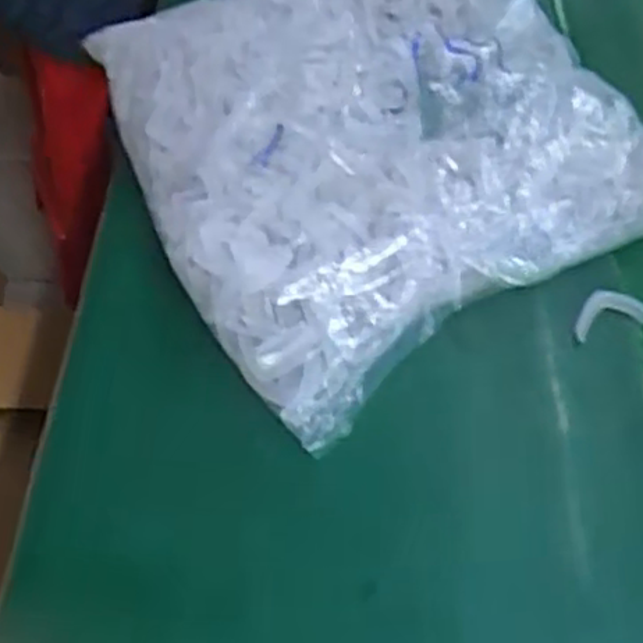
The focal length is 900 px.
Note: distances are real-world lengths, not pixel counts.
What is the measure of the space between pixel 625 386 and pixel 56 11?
2.690 feet

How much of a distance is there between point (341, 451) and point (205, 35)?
317 millimetres

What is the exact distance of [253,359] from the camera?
0.453m

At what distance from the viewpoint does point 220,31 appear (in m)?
0.591

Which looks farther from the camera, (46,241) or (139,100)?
(46,241)

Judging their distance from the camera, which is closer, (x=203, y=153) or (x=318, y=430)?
(x=318, y=430)

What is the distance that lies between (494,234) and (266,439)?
0.162 metres

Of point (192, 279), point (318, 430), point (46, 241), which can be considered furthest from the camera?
point (46, 241)

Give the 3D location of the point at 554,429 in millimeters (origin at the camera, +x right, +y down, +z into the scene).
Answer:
(114, 53, 438)

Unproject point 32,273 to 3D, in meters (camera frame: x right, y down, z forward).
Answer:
(-0.477, -0.080, 1.516)

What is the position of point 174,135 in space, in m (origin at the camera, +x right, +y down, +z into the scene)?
(-0.087, -0.110, 0.533)

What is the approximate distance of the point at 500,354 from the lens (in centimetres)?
45.5

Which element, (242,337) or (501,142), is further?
(501,142)

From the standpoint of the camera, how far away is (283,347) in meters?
0.447

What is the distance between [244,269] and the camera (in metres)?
0.462

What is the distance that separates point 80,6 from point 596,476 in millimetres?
852

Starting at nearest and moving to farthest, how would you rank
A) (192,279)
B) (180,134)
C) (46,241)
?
(192,279)
(180,134)
(46,241)

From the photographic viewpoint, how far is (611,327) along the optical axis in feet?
1.545

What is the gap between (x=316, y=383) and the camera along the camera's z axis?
1.443 ft

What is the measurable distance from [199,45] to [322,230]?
7.58 inches

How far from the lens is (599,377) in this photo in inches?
18.04

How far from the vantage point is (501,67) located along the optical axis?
1.716 ft

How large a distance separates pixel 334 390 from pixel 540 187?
0.548ft
